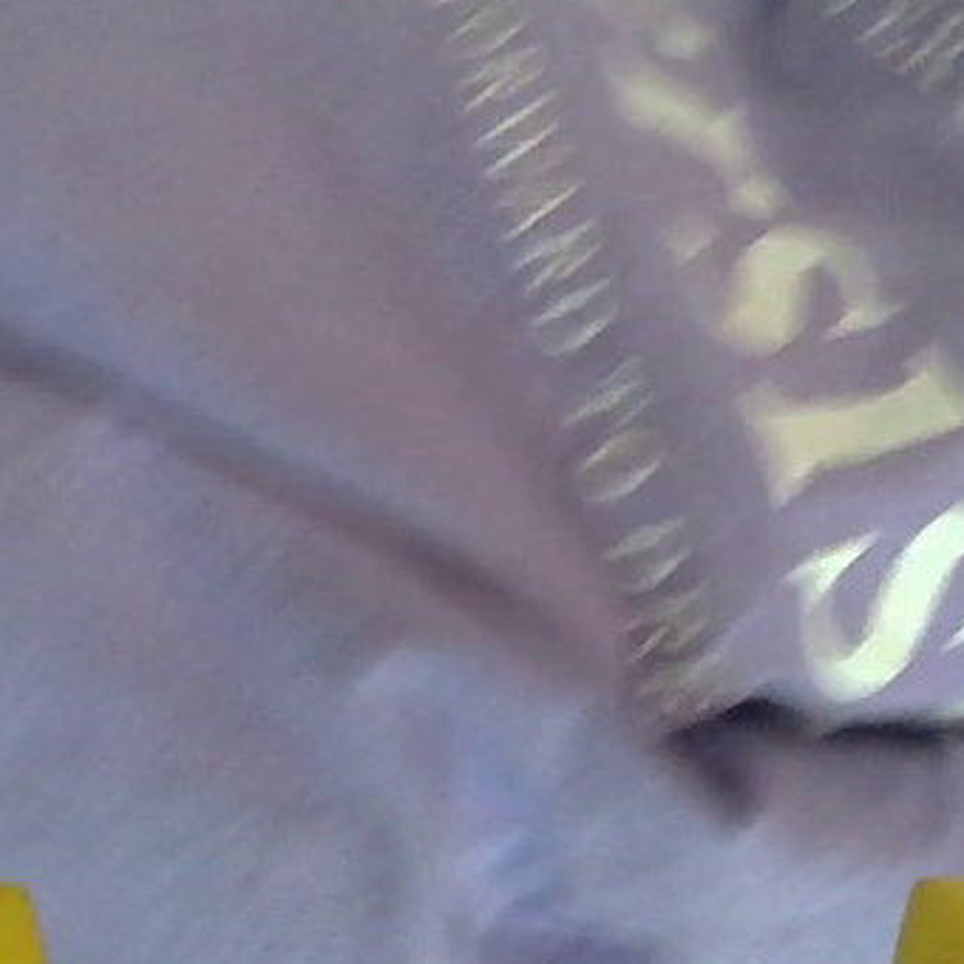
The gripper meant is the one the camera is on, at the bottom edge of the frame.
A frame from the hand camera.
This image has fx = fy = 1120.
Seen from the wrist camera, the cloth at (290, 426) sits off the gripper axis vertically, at 19 millimeters up.
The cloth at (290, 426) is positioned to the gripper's left.
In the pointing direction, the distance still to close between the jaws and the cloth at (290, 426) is 70 millimeters.
